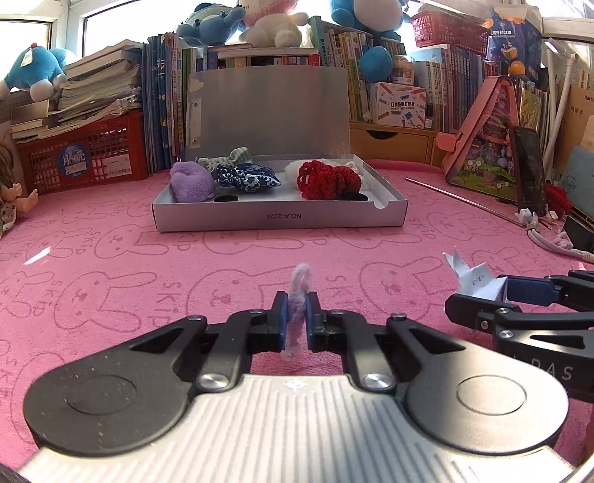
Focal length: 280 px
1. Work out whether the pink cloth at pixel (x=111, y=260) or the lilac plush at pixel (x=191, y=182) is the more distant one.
The lilac plush.
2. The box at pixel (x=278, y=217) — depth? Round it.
30 cm.
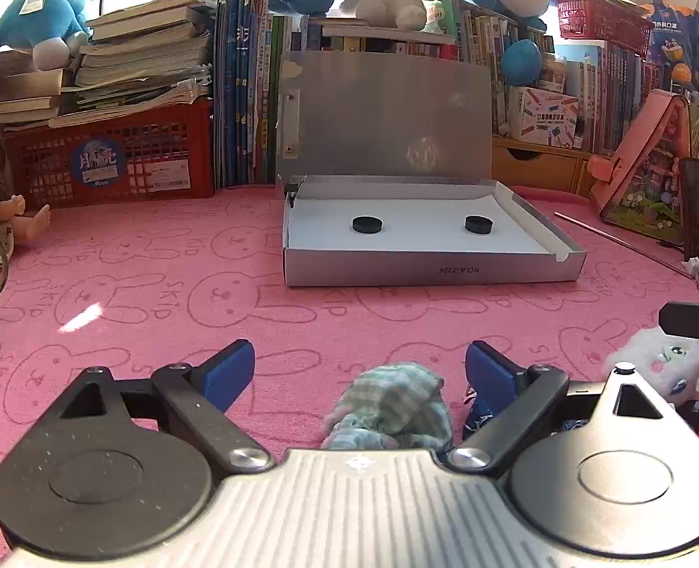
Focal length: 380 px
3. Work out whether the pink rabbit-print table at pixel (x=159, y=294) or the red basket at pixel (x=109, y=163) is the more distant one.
The red basket.
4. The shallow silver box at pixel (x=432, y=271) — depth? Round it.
32 cm.
